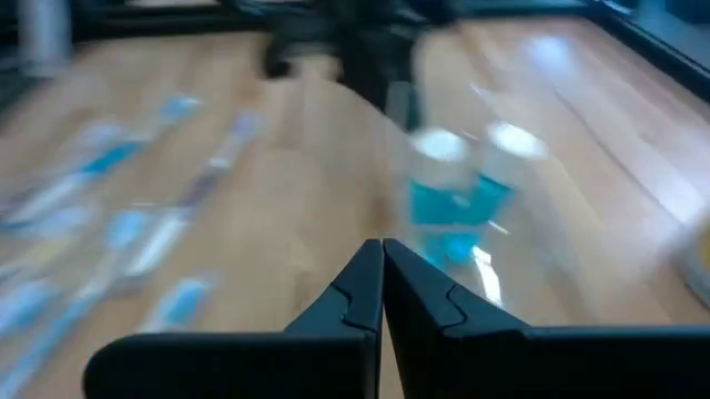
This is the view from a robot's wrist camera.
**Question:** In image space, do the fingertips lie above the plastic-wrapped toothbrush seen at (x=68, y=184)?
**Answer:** No.

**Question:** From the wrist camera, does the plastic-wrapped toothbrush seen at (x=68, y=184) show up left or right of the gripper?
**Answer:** Left, as far as I can tell.

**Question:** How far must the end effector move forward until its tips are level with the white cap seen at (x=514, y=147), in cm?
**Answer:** I'd say 7.3 centimeters.

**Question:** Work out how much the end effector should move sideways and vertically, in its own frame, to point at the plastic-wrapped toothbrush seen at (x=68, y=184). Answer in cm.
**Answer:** The gripper should go 24.5 centimeters left and 3.9 centimeters down.

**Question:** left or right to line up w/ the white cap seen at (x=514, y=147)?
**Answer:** Right, as far as I can tell.

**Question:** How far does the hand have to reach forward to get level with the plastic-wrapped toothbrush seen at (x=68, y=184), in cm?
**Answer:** 18.4 centimeters from the fingertips.

